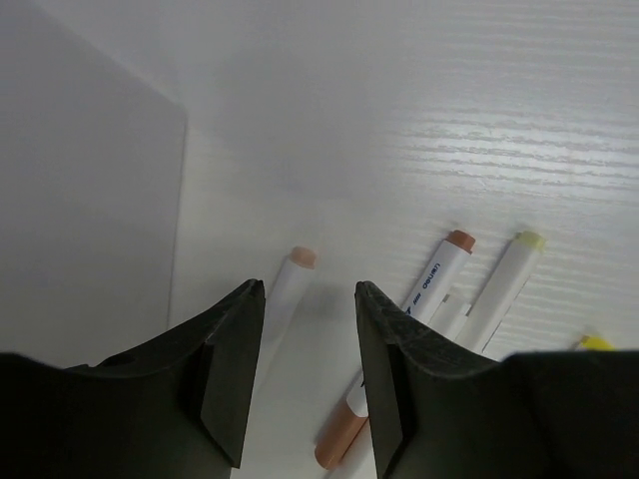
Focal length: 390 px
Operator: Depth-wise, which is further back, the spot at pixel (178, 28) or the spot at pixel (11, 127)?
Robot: the spot at pixel (178, 28)
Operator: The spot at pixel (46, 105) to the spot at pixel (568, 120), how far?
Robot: 18.9cm
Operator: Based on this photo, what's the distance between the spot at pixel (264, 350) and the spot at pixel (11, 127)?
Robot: 13.2cm
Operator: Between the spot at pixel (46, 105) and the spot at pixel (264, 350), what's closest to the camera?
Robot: the spot at pixel (46, 105)
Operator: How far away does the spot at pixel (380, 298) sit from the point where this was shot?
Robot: 11.9cm
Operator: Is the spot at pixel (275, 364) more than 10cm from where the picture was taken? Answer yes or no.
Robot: yes
